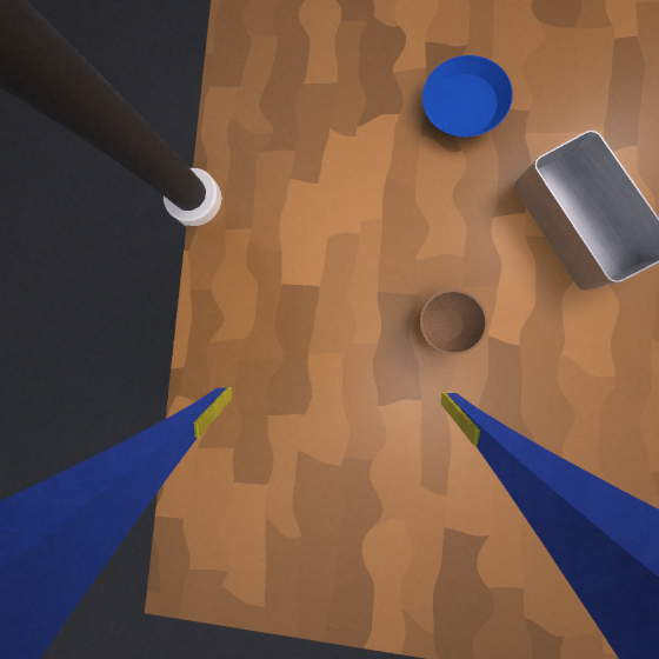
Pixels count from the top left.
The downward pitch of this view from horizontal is 83 deg.
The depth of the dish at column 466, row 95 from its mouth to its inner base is 15 mm.
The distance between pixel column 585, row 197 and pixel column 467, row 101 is 230 mm.
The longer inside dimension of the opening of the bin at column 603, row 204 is 192 mm.
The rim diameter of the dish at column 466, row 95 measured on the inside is 129 mm.
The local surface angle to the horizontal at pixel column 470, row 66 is 47 deg.
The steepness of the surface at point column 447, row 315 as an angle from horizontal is 0 deg.
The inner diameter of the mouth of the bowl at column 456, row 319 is 83 mm.
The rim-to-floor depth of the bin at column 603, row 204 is 48 mm.
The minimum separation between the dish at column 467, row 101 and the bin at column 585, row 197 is 81 mm.
